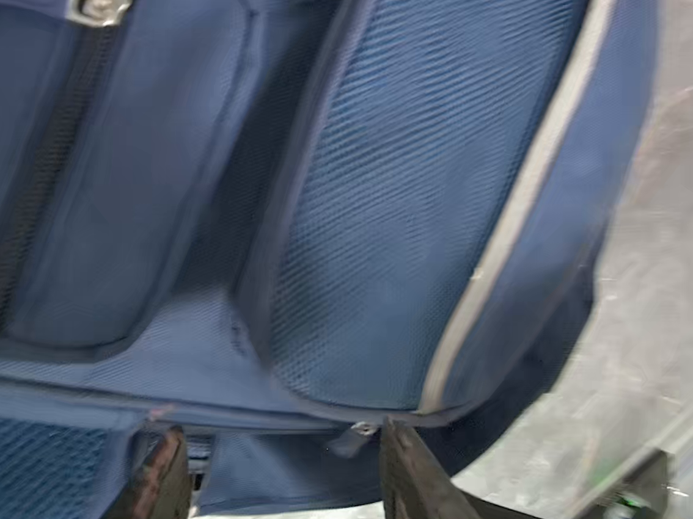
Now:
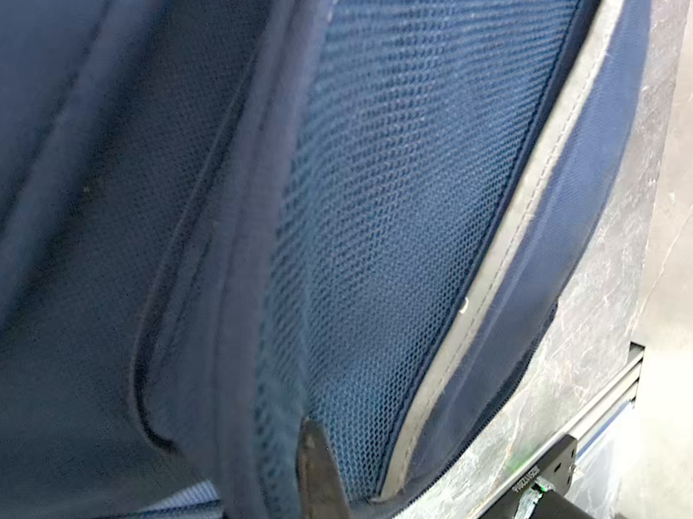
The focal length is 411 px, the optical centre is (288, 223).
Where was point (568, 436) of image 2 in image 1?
[659, 451]
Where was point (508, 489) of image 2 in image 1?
[591, 503]
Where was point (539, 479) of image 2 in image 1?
[626, 492]
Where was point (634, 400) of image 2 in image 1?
out of view
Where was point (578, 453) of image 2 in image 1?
[674, 471]
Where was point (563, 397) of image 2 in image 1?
[647, 408]
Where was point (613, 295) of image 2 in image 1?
[692, 298]
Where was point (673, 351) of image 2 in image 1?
out of view
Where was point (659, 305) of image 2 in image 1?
out of view
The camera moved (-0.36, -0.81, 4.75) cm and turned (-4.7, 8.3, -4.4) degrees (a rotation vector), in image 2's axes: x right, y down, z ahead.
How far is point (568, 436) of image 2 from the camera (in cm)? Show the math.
Match in image 1: (659, 451)
Lens distortion: small, but non-square pixels can throw off triangulation
Estimated depth ~ 46.8 cm
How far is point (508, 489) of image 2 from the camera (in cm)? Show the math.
Match in image 1: (591, 503)
Lens distortion: small, but non-square pixels can throw off triangulation
Estimated depth ~ 39.9 cm
